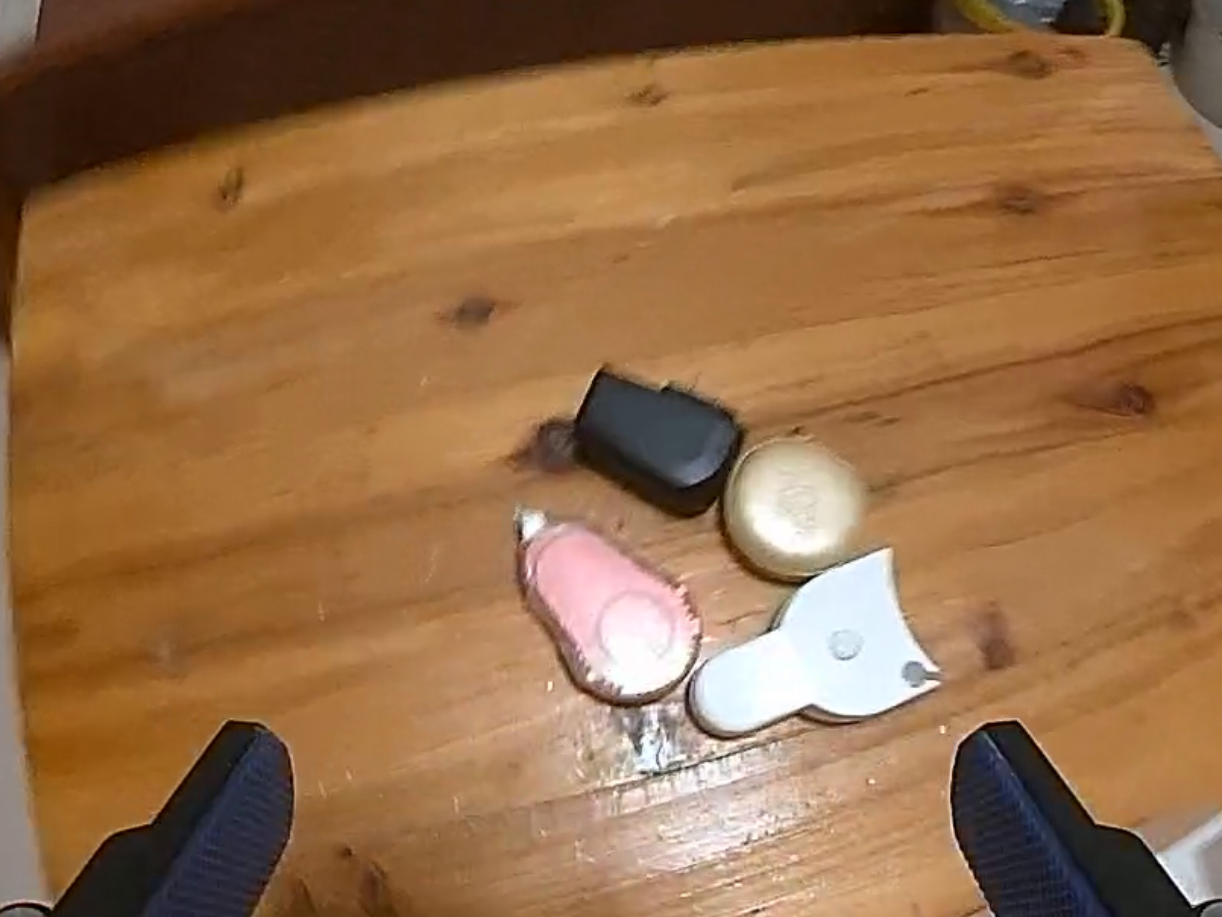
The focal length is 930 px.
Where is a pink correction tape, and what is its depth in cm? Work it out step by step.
Pixel: (623, 629)
Edge pixels: (519, 565), (686, 673)
Span in the image = sqrt((686 - 519)**2 + (673 - 565)**2) = 199 px
True span ~ 6.7 cm
Distance = focal length * true span / span in the image = 930 * 6.7 / 199 = 31.3 cm
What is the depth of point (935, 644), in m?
0.330
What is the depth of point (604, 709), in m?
0.315
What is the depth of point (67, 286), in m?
0.366
